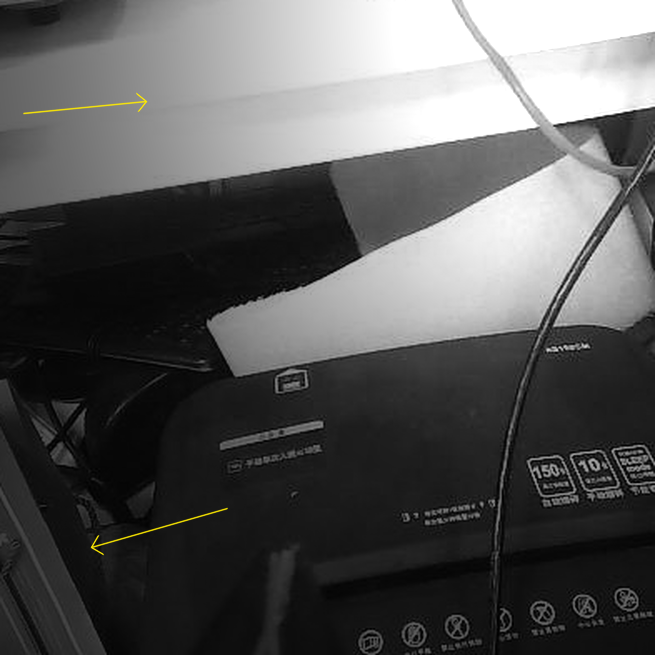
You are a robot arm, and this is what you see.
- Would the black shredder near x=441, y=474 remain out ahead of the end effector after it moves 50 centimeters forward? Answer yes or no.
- no
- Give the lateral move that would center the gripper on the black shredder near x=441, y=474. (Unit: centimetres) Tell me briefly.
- Best guess: 5.6 centimeters to the right.
